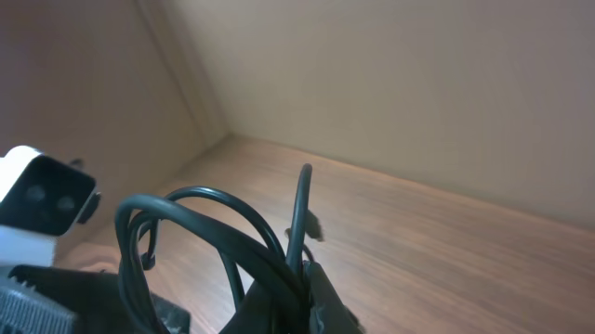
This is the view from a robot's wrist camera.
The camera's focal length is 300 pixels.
Weighing the spot at pixel (335, 92) against the spot at pixel (125, 108) for camera distance, the nearer is the spot at pixel (335, 92).
In this image, the depth of the spot at pixel (579, 70) is roughly 42.2 cm.
Between the spot at pixel (376, 71) and the spot at pixel (280, 50), the object deeper in the scene is the spot at pixel (280, 50).
Depth-wise, the spot at pixel (286, 117) exceeds the spot at pixel (428, 123) by 28.2 cm.
The direct distance between the spot at pixel (428, 123) and the spot at pixel (335, 92) works out to 22.8 cm.
distance from the spot at pixel (125, 108) to the spot at pixel (280, 50) is roughly 48.4 cm
